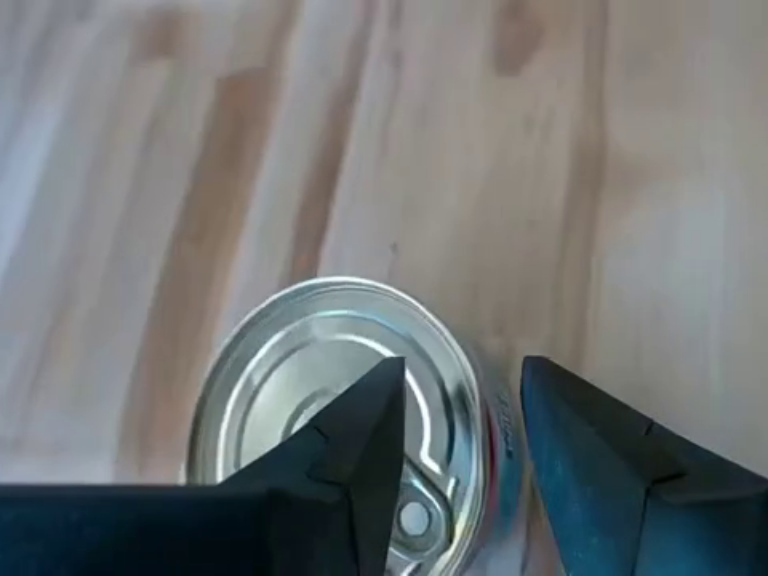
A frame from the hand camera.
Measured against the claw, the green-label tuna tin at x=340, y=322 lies left.
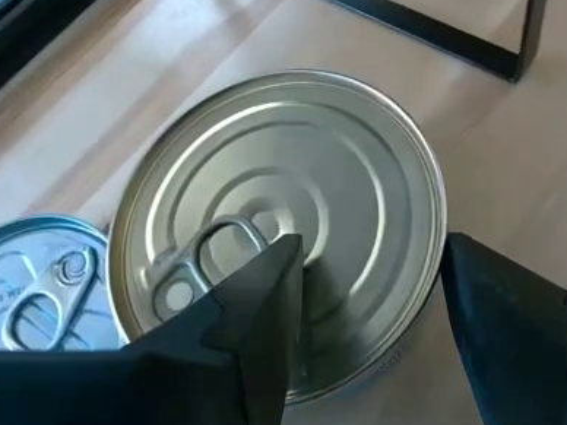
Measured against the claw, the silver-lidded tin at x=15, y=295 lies left.
